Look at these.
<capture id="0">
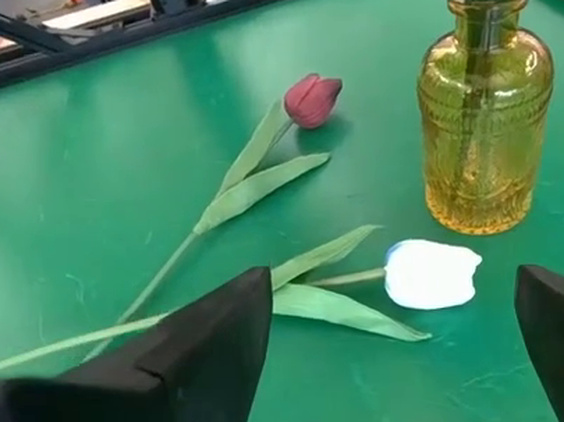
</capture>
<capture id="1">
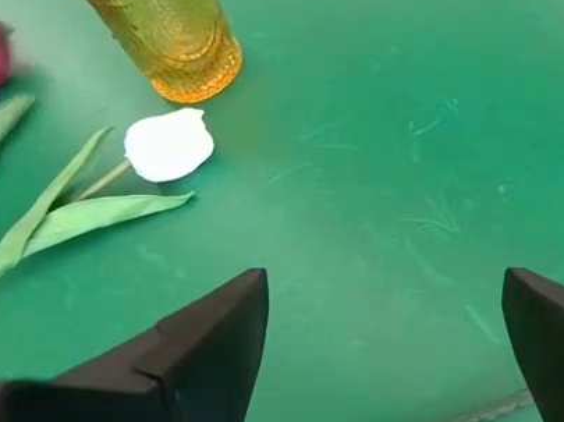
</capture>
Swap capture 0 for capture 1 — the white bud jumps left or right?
left

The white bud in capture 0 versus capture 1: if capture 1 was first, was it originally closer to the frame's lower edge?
no

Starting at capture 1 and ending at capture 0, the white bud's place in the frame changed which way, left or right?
right

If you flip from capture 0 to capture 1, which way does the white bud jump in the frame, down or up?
up

